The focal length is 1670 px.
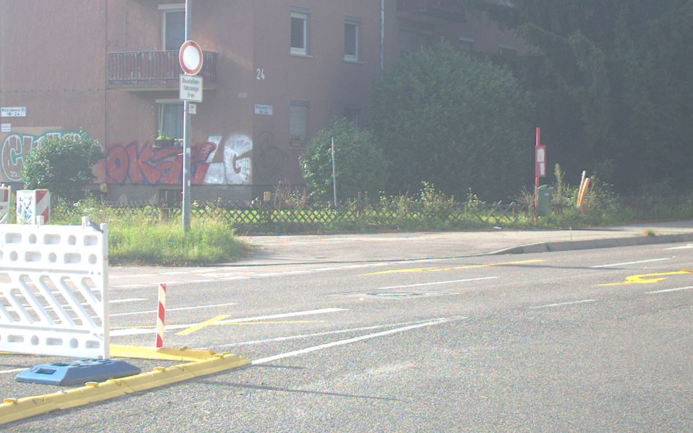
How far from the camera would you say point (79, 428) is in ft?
31.1

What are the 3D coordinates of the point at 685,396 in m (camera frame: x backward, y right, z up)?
(-11.56, 2.32, -1.22)

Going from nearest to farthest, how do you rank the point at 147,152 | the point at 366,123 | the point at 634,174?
the point at 366,123
the point at 147,152
the point at 634,174

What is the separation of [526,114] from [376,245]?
19634 millimetres

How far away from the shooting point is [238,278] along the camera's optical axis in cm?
2426

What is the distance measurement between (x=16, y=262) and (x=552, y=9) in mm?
42296

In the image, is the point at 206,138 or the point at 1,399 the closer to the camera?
the point at 1,399

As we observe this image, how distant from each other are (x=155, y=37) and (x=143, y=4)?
3.45 ft

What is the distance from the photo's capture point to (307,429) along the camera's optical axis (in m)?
9.68

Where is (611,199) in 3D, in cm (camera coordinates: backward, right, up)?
(-4266, 672, 43)

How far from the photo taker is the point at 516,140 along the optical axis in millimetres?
49612

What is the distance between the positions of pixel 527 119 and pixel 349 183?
279 inches

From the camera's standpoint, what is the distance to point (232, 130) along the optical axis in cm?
4870

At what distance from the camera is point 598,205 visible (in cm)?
4202

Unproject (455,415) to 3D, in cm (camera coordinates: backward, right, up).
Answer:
(-1049, 68, -124)

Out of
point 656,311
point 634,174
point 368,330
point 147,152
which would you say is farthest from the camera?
point 634,174

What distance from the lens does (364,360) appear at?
1343cm

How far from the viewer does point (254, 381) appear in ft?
39.3

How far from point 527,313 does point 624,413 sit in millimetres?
7054

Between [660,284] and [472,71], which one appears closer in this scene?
[660,284]

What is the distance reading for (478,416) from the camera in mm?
10522

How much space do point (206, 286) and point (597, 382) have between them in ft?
34.4
